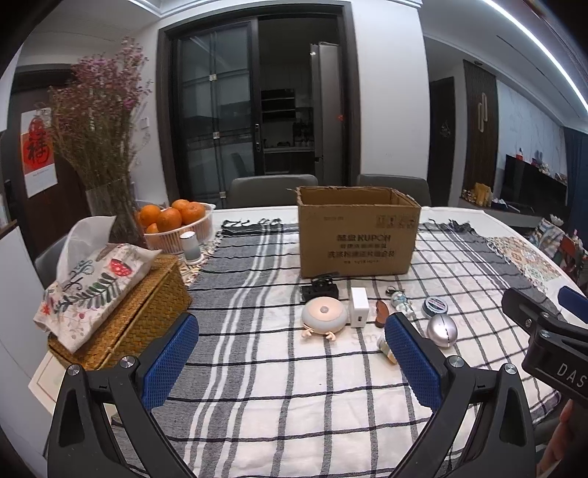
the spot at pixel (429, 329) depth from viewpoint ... 29 cm
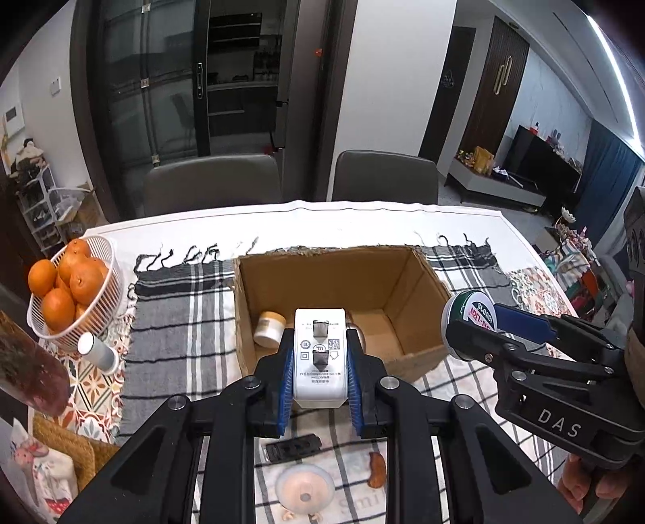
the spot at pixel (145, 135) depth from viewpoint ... 104 cm
